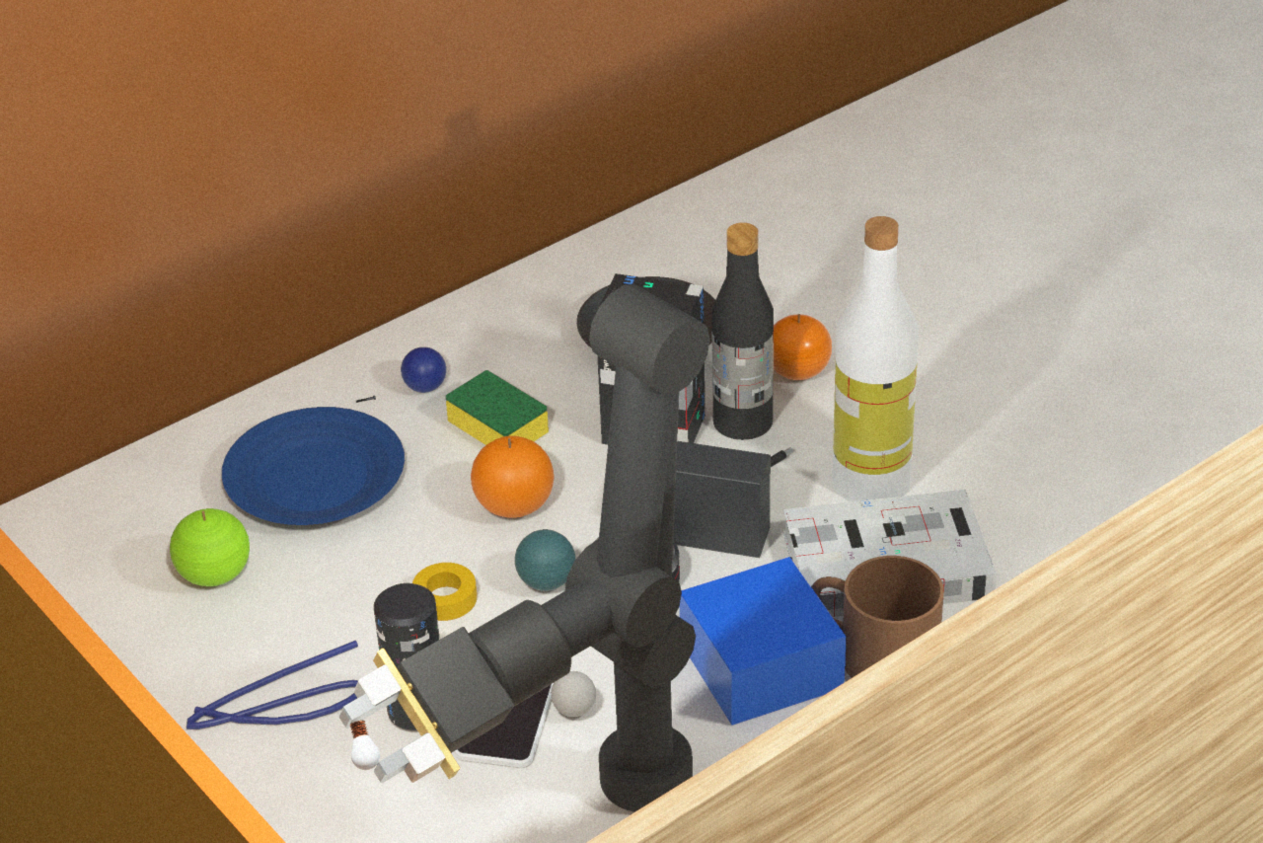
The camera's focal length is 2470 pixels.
Checking pixel 213,399 against the mug at 885,600, the farther from the camera turns out to be pixel 213,399.
Checking pixel 951,654 against pixel 21,10, the farther from the camera turns out to be pixel 21,10.
The range from the camera to the plate at 313,465 is 2.44 metres.
The camera is separated from pixel 748,435 by 2.45 metres.
